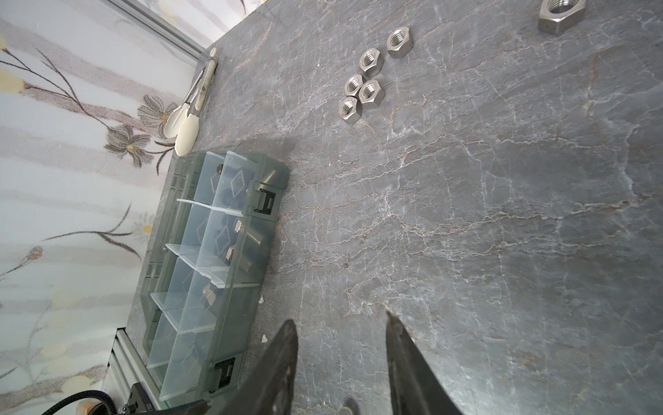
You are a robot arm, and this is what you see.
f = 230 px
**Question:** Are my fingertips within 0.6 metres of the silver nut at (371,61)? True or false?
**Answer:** True.

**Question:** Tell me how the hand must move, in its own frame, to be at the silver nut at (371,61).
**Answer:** Right by 0.039 metres, up by 0.098 metres, forward by 0.237 metres.

